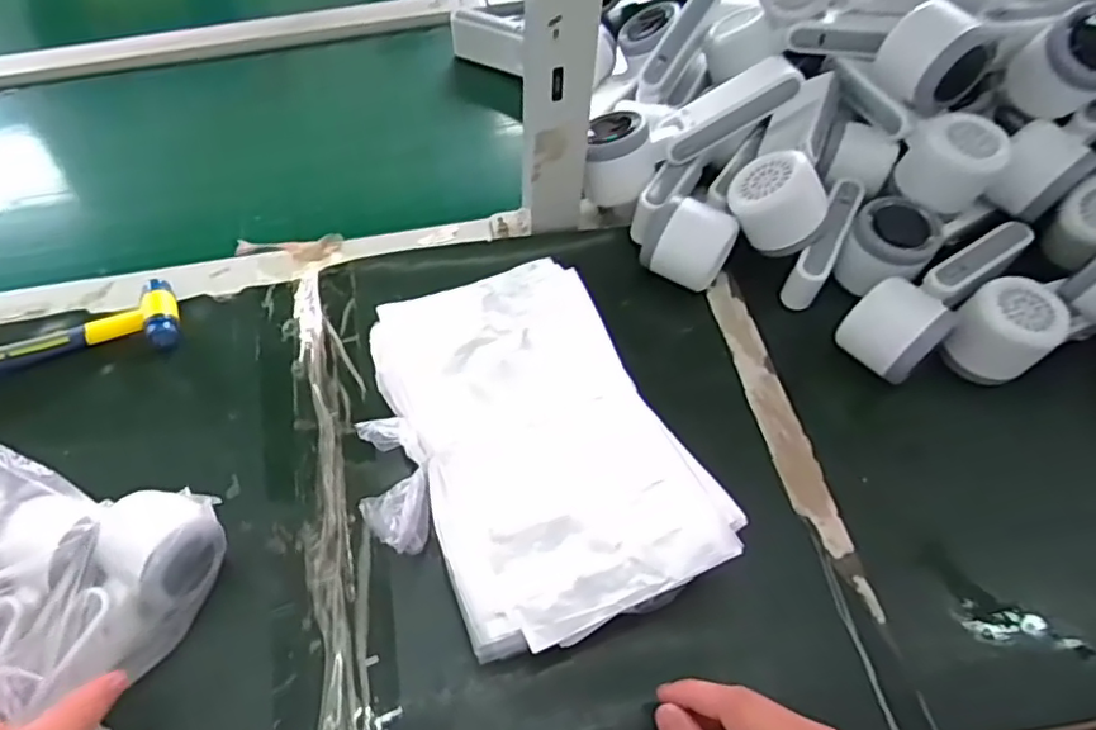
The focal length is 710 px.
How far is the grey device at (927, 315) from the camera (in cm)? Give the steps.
Edge pixels: (1012, 220), (870, 370)
Actual span ≈ 14.9 cm
Span in the image = √((1012 - 870)² + (370 - 220)²) = 207 px
Distance from the camera = focal length · actual span / span in the image = 710 · 14.9 / 207 = 51.1 cm
